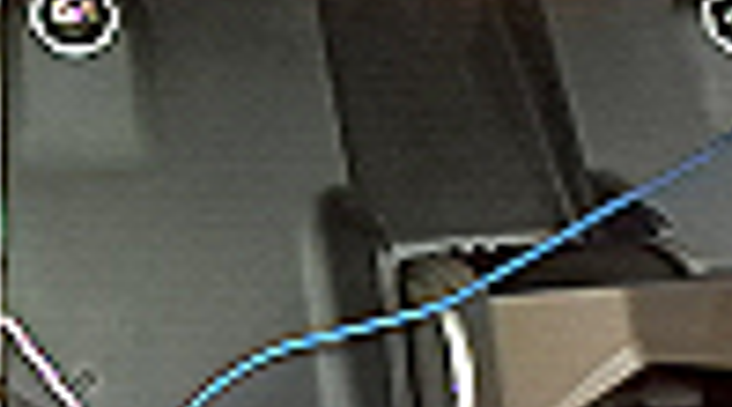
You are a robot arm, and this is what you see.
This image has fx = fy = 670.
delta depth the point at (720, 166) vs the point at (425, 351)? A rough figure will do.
17 centimeters
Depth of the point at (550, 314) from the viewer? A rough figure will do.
36 centimeters
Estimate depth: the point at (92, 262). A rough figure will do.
39 centimeters
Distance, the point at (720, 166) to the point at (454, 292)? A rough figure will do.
29 centimeters
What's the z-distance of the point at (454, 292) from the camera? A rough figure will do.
41 centimeters
